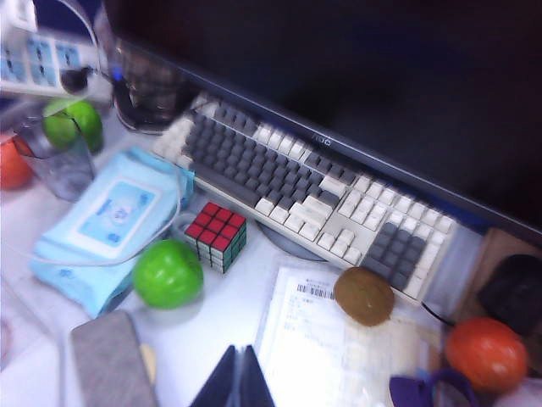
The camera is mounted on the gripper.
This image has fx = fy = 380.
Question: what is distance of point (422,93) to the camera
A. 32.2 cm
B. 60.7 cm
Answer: A

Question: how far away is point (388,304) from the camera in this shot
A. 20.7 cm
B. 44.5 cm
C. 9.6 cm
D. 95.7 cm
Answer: B

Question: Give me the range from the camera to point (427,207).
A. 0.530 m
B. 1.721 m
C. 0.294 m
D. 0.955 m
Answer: A

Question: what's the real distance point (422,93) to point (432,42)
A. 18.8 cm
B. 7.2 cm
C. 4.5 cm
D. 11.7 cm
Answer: C

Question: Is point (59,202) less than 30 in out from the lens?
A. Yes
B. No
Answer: A

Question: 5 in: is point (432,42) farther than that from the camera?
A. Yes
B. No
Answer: A

